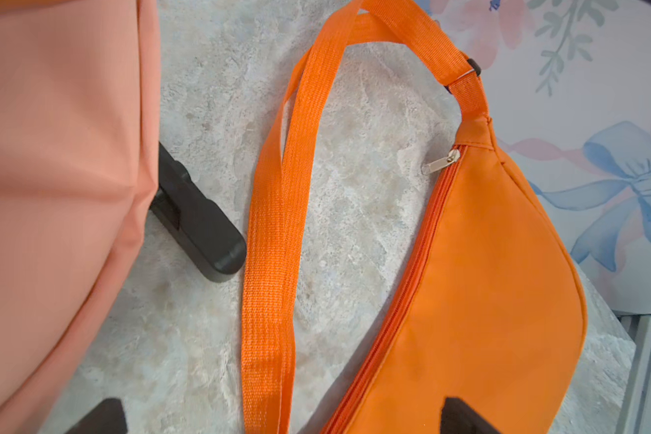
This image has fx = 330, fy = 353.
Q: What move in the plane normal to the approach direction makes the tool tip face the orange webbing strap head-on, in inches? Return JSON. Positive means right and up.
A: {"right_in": 4.0, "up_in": 4.1}
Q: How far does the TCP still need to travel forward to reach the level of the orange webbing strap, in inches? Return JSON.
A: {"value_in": 10.9}
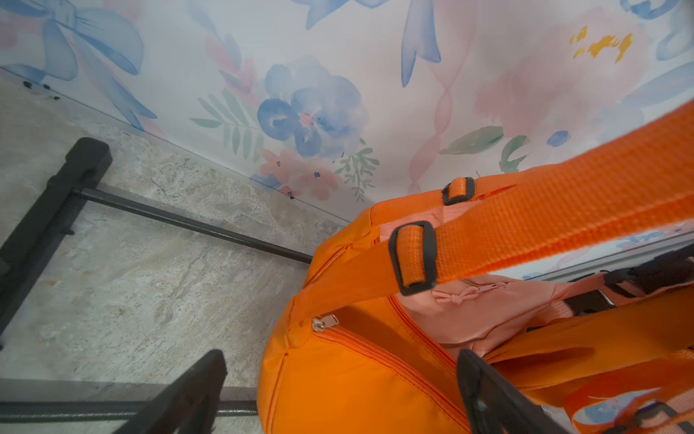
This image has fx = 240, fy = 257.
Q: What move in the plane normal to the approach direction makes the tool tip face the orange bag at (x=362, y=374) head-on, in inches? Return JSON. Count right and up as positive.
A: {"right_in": 0.7, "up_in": -4.6}
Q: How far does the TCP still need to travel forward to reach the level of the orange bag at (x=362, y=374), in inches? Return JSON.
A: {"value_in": 2.7}
